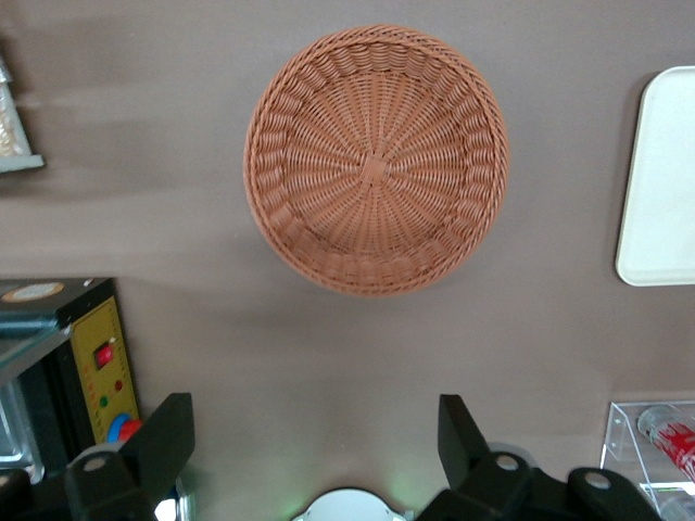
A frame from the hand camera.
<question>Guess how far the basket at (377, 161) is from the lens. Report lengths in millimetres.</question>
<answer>507 mm</answer>
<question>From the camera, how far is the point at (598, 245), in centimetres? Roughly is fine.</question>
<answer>55 cm</answer>
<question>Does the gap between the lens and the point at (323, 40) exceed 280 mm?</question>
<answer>yep</answer>
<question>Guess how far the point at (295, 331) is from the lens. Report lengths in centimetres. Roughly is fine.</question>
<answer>59 cm</answer>
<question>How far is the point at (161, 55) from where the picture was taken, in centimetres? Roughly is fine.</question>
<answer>48 cm</answer>
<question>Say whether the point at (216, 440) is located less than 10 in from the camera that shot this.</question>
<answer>nope</answer>
